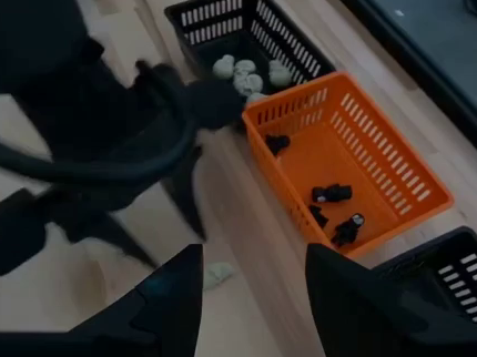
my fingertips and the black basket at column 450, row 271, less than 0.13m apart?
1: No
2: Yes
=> 1
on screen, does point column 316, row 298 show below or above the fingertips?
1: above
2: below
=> 2
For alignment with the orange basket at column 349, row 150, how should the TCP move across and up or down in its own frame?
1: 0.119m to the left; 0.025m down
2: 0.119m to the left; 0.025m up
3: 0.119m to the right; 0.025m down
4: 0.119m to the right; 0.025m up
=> 3
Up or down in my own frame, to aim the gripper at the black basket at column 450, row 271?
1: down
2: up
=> 1
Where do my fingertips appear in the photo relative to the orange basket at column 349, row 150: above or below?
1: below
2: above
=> 1
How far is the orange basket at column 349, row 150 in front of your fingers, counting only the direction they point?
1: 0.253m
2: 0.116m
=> 1
